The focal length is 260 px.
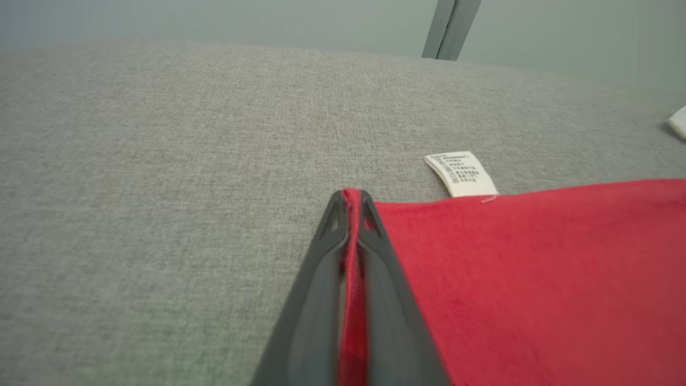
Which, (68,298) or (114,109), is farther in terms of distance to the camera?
(114,109)

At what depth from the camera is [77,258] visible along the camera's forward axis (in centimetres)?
8.4

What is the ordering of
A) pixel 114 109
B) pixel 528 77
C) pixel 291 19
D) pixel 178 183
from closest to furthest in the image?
pixel 178 183, pixel 114 109, pixel 528 77, pixel 291 19

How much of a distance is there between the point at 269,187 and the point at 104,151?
8.1 cm

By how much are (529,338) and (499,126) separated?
11.6 cm

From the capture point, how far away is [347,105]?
6.03 inches

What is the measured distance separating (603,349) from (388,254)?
0.08 m

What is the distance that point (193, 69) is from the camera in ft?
0.56

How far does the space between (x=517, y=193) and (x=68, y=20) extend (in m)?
0.67

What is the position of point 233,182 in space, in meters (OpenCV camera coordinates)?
(-0.047, -0.001, 0.110)

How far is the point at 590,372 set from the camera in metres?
0.07

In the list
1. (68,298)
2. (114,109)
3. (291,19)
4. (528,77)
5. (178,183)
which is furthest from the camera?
(291,19)

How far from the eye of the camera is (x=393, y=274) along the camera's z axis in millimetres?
69

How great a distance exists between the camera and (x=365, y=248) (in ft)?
0.25

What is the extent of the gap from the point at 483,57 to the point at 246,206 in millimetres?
576

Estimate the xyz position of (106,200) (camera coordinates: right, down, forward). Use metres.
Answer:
(-0.094, 0.007, 0.099)

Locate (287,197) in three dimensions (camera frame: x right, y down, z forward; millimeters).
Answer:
(-24, 6, 107)

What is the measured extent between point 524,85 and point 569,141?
67mm

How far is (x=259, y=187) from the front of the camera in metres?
0.11

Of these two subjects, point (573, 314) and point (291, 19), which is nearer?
point (573, 314)

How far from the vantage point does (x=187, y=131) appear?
0.420 feet

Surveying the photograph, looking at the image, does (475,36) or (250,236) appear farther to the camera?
(475,36)

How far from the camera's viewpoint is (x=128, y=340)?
7.1 centimetres
